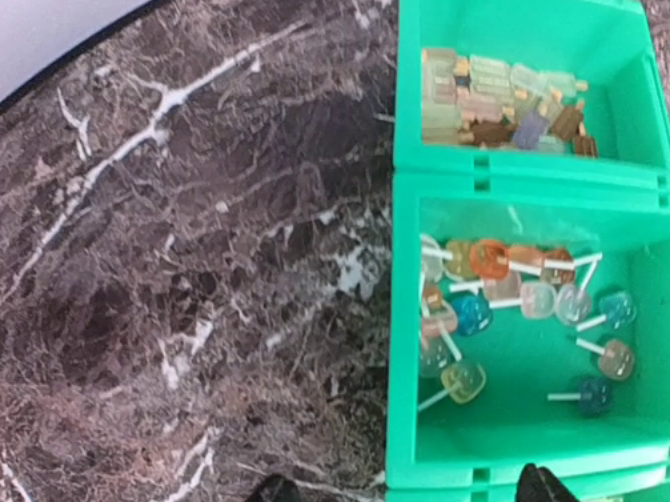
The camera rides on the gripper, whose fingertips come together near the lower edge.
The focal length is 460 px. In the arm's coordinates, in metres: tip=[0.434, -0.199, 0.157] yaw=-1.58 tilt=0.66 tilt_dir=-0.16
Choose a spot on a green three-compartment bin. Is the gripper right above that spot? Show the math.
Green three-compartment bin: at (618, 204)
Where the gripper would land: (387, 443)
Offset right in the picture ≈ 0.104 m
Offset up in the picture ≈ 0.094 m
Picture right, in the arm's axes = (cos(yaw), sin(yaw)) = (cos(-1.58), sin(-1.58)) = (-0.009, -1.000)
Picture up, in the arm's axes = (-sin(yaw), cos(yaw)) = (1.000, -0.009)
Move = offset right * picture right + offset up * picture up = 0.104 * (-0.009, -1.000) + 0.094 * (1.000, -0.009) = (0.093, -0.105) m
Goal = tip + move = (0.434, -0.199) + (0.093, -0.105) = (0.527, -0.304) m
Distance to move = sqrt(0.093^2 + (-0.105)^2) = 0.140 m
Lined up (within 0.02 m)? 0.140 >= 0.02, so no
